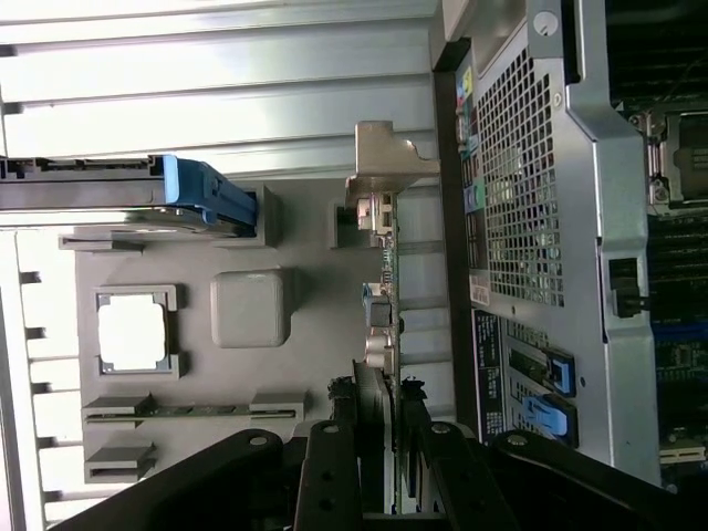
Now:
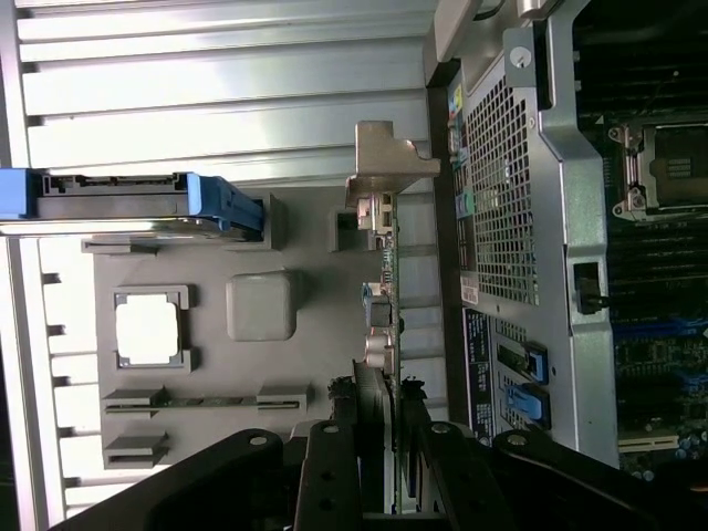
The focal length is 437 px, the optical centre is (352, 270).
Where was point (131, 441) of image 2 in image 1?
[114, 453]
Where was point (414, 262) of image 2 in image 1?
[418, 260]
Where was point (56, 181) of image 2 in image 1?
[14, 165]
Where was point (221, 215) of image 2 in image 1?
[204, 204]
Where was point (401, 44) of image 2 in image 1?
[404, 26]
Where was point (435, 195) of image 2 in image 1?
[442, 187]
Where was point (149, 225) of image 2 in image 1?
[123, 215]
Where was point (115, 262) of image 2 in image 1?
[98, 260]
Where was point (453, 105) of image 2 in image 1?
[461, 90]
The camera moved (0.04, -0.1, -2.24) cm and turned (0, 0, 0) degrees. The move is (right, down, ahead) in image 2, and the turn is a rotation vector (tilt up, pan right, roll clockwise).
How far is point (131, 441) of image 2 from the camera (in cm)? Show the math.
In image 1: (114, 453)
Lens distortion: small
Corrected for the turn = (114, 453) rotated by (0, 0, 0) degrees = (114, 453)
Disparity in x = 114 − 131 = -17 px
Pixels from centre = 114 − 352 = -238 px
Depth = (focal length × move right − pixels from centre × move ahead) / disparity = (437 × 0.04 − (-238) × (-2.24)) / (-17) = (17.48 − 533.12) / (-17) = -515.64 / (-17) = 30.3 cm
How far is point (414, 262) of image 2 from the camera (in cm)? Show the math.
In image 1: (418, 260)
Lens distortion: small
Corrected for the turn = (418, 260) rotated by (0, 0, 0) degrees = (418, 260)
Disparity in x = 418 − 414 = 4 px, too small to triangulate
Depth by eye ≈ 33.0 cm
